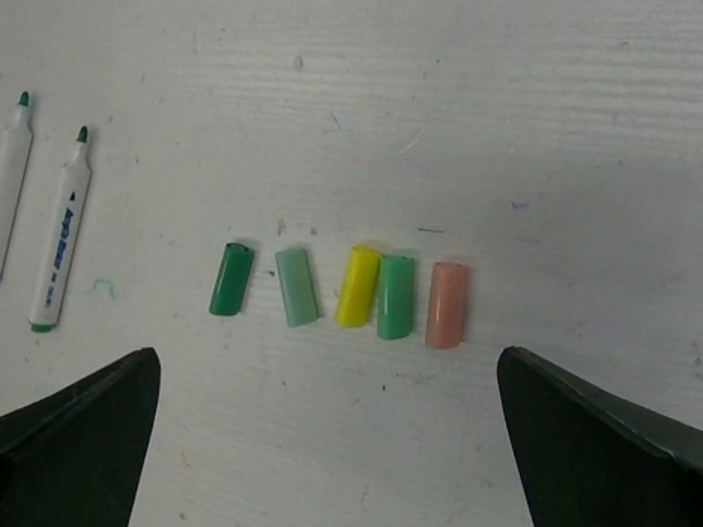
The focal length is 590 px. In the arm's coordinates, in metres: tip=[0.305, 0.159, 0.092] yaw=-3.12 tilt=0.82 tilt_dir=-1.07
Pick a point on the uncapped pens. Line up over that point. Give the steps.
Uncapped pens: pixel (0, 215)
Spot straight below the gripper: (426, 275)
Error right in the image ~ -0.226 m
Error up in the image ~ 0.015 m
Image right, in the arm's axes = (cos(yaw), sin(yaw)) = (cos(-3.12), sin(-3.12)) = (-1.000, -0.022)
Image up, in the arm's axes = (-sin(yaw), cos(yaw)) = (0.022, -1.000)
Move = error right * image right + error up * image up = -0.226 * (-1.000, -0.022) + 0.015 * (0.022, -1.000) = (0.226, -0.010) m
New position = tip + move = (0.305, 0.159) + (0.226, -0.010) = (0.531, 0.149) m
Distance to move = sqrt(0.226**2 + (-0.010)**2) = 0.226 m
Lined up before the move (within 0.02 m)? 0.226 >= 0.02, so no
